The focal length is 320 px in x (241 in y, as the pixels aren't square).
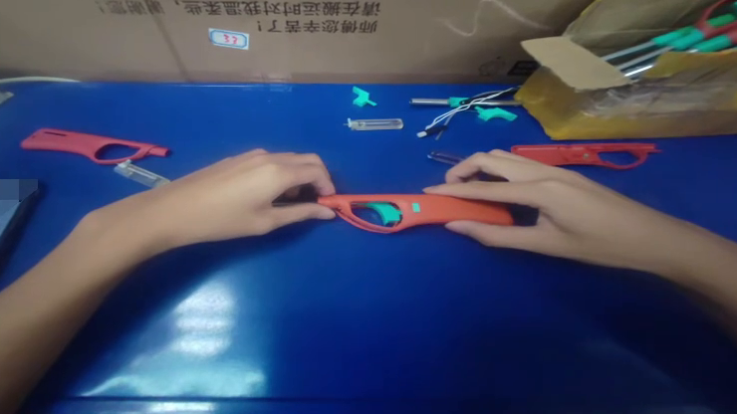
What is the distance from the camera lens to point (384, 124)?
0.343 meters

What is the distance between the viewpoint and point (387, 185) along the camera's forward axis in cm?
31.7

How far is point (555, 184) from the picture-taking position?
0.763ft

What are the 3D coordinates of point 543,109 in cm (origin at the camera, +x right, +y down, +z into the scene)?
(19.2, -14.5, 36.9)

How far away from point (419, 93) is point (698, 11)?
0.281 m

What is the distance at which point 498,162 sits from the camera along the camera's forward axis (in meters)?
0.262

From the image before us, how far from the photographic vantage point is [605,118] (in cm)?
33.8

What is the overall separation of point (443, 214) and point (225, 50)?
12.95 inches

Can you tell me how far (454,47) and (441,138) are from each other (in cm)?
14.1

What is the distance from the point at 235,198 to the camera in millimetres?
195

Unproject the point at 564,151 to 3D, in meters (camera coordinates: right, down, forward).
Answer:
(0.199, -0.080, 0.360)

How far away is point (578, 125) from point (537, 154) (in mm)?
54

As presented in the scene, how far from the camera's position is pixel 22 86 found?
312 millimetres

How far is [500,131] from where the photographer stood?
14.54 inches

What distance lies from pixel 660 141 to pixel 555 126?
0.353 feet

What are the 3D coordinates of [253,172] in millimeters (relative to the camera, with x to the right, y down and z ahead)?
(-76, -29, 201)

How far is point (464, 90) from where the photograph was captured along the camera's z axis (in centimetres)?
39.1

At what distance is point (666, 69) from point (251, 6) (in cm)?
36.2
